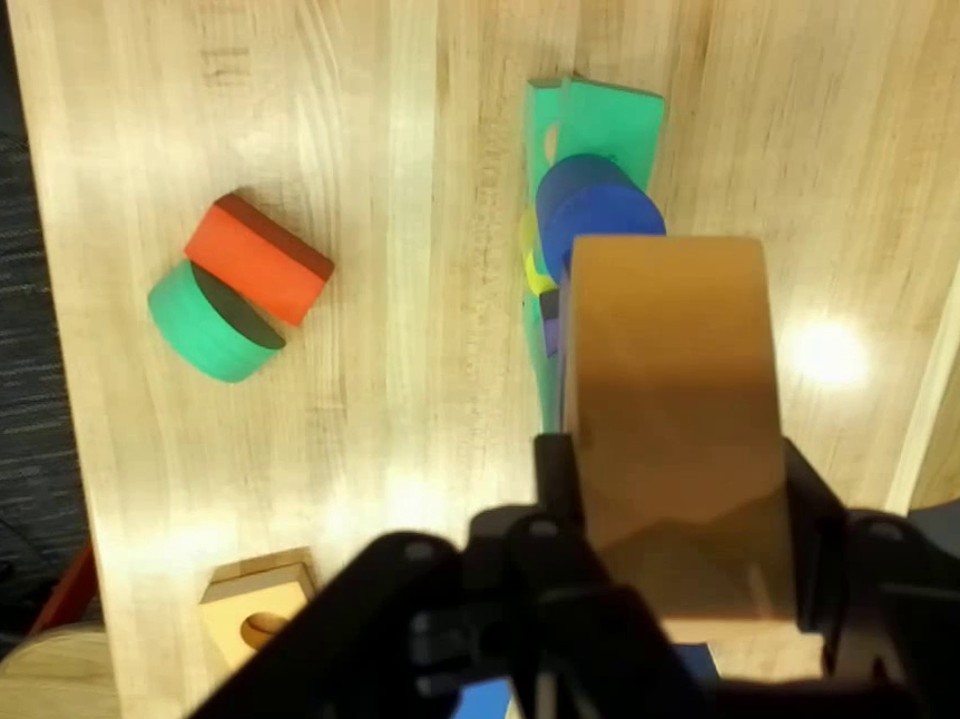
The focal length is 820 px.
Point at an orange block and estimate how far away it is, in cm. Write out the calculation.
Position in the image: (245, 248)
Opposite edges: (202, 220), (315, 297)
Span in the image = sqrt((315 - 202)^2 + (297 - 220)^2) = 137 px
Physical span ≈ 7.4 cm
Distance = focal length * physical span / span in the image = 820 * 7.4 / 137 = 44.3 cm
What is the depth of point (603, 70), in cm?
47.2
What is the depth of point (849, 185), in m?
0.515
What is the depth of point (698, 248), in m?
0.172
